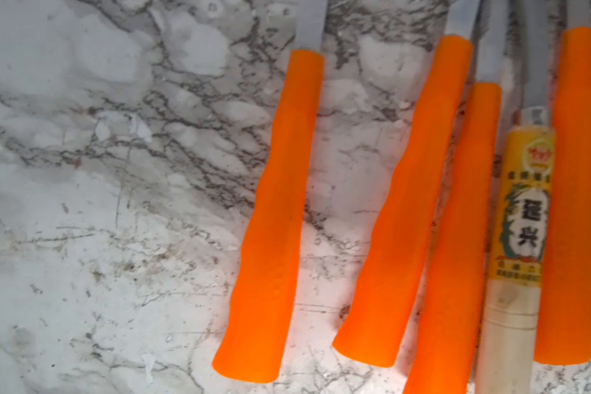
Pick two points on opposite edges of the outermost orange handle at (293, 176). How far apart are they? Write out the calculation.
Physical span ≈ 14.4 cm
Edges: (242, 380), (323, 57)
Span in the image = √((323 − 242)² + (380 − 57)²) = 333 px
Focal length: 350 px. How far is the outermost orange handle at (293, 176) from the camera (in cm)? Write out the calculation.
Distance from the camera = focal length × physical span ÷ span in the image = 350 × 14.4 ÷ 333 = 15.1 cm
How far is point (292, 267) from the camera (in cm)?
16.6
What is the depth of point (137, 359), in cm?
18.4
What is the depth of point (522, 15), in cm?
16.0
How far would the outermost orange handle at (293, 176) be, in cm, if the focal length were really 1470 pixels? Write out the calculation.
Distance from the camera = focal length × physical span ÷ span in the image = 1470 × 14.4 ÷ 333 = 63.6 cm
